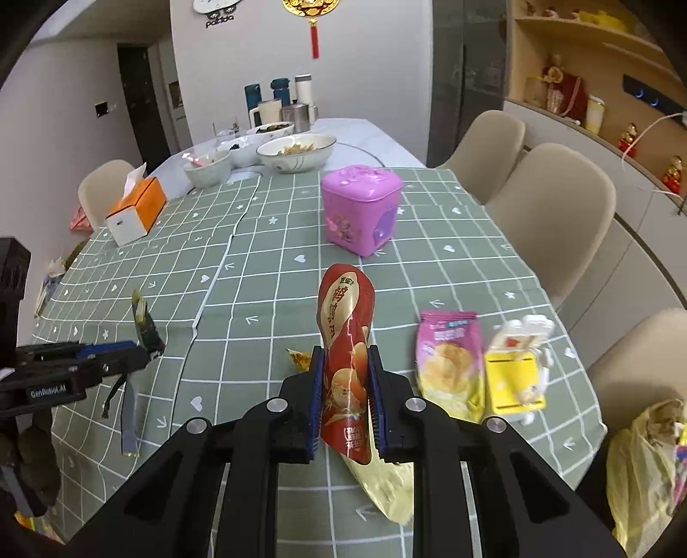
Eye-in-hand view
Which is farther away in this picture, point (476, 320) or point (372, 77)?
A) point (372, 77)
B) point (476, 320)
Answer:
A
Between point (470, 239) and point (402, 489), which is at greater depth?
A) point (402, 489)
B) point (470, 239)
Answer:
B
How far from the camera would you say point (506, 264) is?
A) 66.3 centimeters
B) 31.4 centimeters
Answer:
B
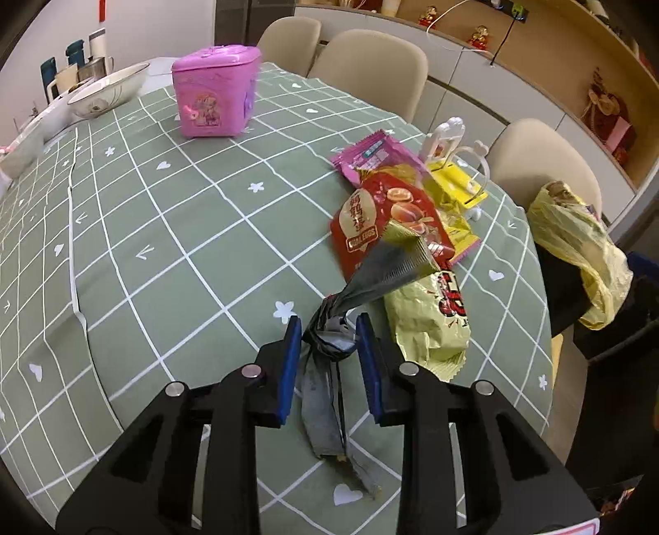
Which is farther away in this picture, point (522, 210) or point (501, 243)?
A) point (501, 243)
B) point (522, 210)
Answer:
B
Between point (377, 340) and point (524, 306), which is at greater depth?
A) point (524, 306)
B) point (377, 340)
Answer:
A
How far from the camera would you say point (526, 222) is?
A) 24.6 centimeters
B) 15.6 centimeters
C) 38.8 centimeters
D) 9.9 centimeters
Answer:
A
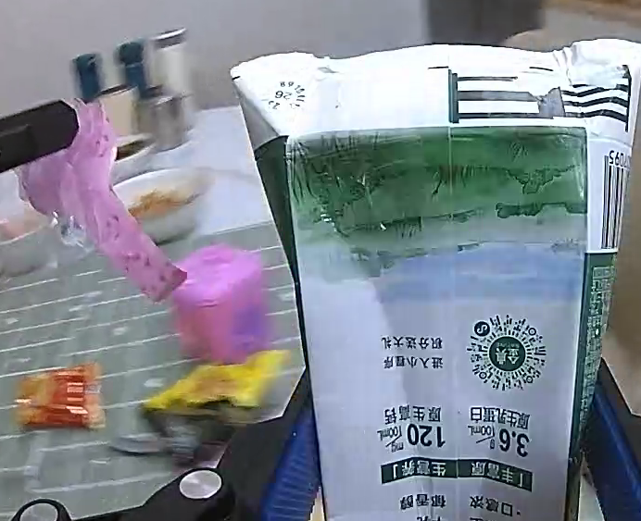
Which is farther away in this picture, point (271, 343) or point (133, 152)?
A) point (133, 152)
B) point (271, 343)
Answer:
A
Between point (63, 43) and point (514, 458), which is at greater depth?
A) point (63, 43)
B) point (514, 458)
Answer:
A
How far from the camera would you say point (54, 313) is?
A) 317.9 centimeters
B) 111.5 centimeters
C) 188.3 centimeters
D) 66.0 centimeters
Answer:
D
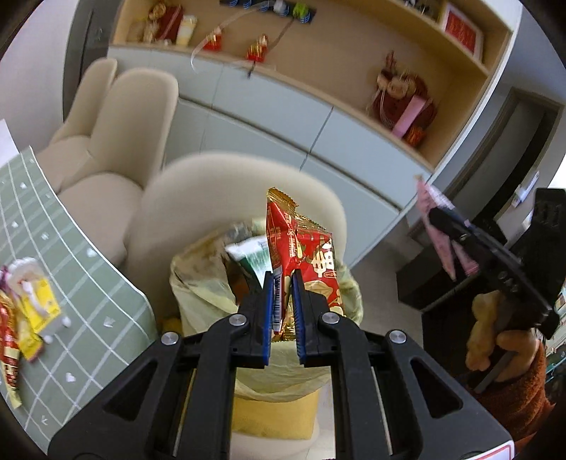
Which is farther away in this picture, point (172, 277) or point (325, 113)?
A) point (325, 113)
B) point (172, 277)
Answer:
A
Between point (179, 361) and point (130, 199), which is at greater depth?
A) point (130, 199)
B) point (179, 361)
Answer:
A
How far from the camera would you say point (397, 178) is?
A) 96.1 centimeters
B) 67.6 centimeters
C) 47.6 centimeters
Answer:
B
